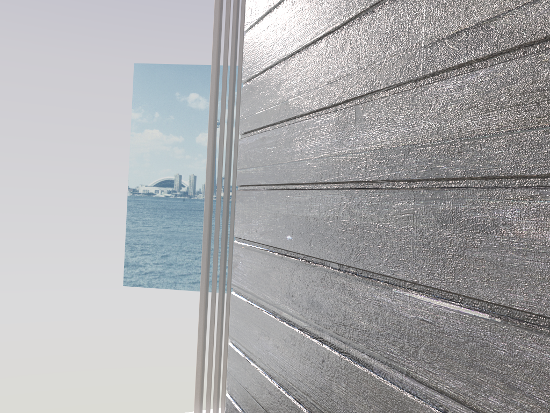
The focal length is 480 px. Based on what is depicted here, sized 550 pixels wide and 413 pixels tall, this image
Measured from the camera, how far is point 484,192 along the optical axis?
49 cm

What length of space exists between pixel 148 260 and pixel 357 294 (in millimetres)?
31954

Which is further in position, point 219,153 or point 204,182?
point 204,182

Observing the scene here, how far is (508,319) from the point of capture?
1.51 ft

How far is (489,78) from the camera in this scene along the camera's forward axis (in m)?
0.49

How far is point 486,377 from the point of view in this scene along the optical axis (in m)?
0.48

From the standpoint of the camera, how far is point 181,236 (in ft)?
102

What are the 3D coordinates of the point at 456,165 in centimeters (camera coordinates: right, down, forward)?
(20, -4, 53)

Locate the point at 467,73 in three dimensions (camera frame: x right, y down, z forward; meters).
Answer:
(0.21, -0.14, 0.52)

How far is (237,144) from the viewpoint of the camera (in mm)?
1651

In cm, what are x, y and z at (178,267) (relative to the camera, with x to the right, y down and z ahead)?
(-633, 398, 3111)

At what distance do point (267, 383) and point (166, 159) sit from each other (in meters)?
31.2

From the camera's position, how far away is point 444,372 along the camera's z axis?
0.53m

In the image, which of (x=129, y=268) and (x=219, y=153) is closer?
(x=219, y=153)

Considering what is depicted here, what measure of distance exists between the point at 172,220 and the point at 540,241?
103 ft

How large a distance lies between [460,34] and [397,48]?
0.11 meters

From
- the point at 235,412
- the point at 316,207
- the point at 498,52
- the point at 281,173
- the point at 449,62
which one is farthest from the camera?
the point at 235,412

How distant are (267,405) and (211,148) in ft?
2.99

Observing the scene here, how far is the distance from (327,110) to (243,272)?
18.4 inches

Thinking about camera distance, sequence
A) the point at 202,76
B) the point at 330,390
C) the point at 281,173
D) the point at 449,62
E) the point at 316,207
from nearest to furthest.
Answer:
1. the point at 449,62
2. the point at 330,390
3. the point at 316,207
4. the point at 281,173
5. the point at 202,76

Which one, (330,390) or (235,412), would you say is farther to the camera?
(235,412)

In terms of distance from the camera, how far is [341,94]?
0.75 m

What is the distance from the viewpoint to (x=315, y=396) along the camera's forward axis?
30.8 inches
